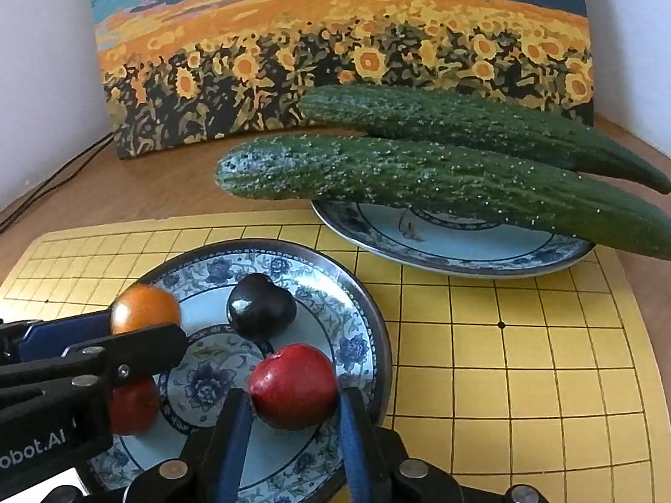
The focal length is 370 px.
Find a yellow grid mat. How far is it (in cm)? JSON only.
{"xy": [507, 381], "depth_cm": 13.5}
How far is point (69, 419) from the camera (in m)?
0.070
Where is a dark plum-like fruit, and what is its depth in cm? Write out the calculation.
Location: (261, 305)
Endpoints: (232, 289), (285, 329)
Size in the image = sqrt((285 - 232)^2 + (329 - 289)^2) = 66 px
True size ≈ 2.8 cm
Distance = focal length * true size / size in the image = 370 * 2.8 / 66 = 15.7 cm
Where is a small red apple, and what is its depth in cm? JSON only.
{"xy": [294, 393], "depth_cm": 11.7}
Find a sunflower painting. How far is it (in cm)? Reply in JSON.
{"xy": [338, 29], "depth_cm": 25.7}
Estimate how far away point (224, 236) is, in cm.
22.6
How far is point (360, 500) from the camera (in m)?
0.077
